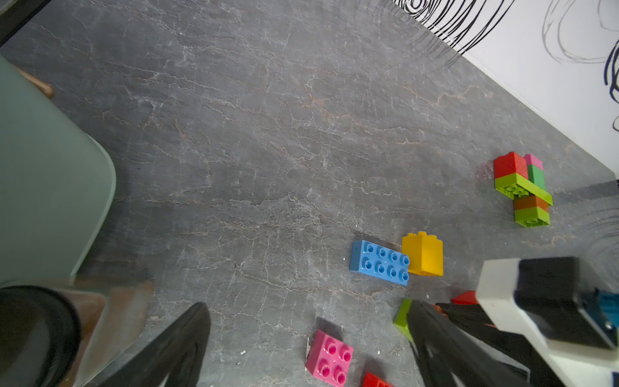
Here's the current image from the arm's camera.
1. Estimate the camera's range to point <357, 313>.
232 mm.
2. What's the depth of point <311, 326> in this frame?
212 mm.
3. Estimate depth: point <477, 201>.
351 mm.
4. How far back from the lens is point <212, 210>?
205 mm.
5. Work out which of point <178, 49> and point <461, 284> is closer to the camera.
Point <178, 49>.
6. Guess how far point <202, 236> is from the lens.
197 mm.
